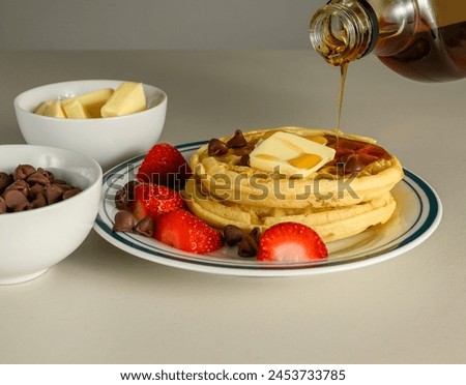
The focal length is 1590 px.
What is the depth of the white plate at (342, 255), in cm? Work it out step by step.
Endpoints: (98, 209), (437, 227)
True span ≈ 16.2 cm
Span in pixels = √((437 - 98)² + (227 - 209)²) = 339 px
Distance from the camera = focal length × true span / span in pixels = 1590 × 16.2 / 339 = 76.0 cm
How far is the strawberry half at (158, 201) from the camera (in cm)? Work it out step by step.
Endpoints: (132, 203), (184, 203)
True span ≈ 2.6 cm
Span in pixels = 184 - 132 = 52 px
Distance from the camera = focal length × true span / span in pixels = 1590 × 2.6 / 52 = 79.5 cm
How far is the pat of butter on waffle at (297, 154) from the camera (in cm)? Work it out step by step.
Endpoints: (254, 147), (328, 162)
True span ≈ 3.8 cm
Span in pixels = √((328 - 254)² + (162 - 147)²) = 76 px
Distance from the camera = focal length × true span / span in pixels = 1590 × 3.8 / 76 = 79.5 cm
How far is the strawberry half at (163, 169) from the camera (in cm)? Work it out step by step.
Endpoints: (142, 162), (191, 174)
True span ≈ 2.7 cm
Span in pixels = √((191 - 142)² + (174 - 162)²) = 50 px
Distance from the camera = focal length × true span / span in pixels = 1590 × 2.7 / 50 = 85.9 cm
